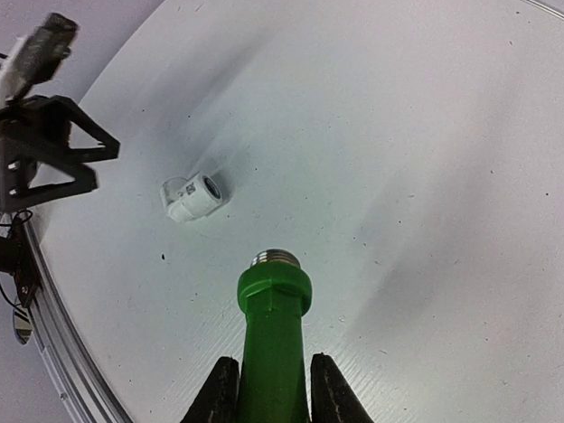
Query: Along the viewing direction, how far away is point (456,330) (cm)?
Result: I'd say 20.4 cm.
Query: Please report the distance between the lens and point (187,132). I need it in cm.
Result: Its depth is about 36.5 cm.
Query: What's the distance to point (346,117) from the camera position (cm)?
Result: It's 29.3 cm away.
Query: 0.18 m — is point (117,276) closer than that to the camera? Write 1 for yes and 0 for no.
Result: 0
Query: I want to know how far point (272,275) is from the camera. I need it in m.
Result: Estimated at 0.104 m.
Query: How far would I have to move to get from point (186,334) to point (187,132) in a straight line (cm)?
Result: roughly 23.6 cm
